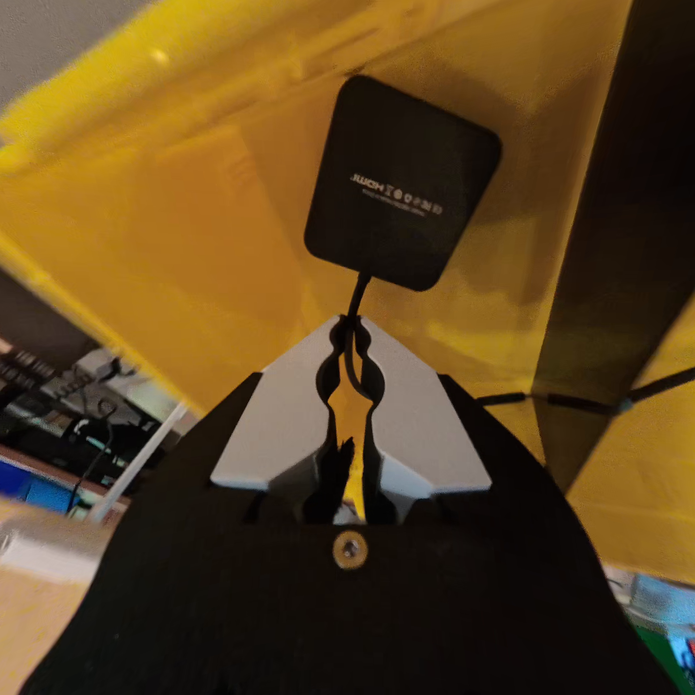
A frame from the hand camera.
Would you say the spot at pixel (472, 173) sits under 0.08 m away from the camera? nope
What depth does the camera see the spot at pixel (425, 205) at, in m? I'd estimate 0.108 m.
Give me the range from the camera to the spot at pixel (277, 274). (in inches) About 6.4 in.
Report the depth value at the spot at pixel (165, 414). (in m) Depth: 0.432 m.
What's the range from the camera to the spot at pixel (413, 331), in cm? Somewhere near 19.6 cm.
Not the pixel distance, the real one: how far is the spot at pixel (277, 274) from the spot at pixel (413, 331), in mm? About 94 mm apart.
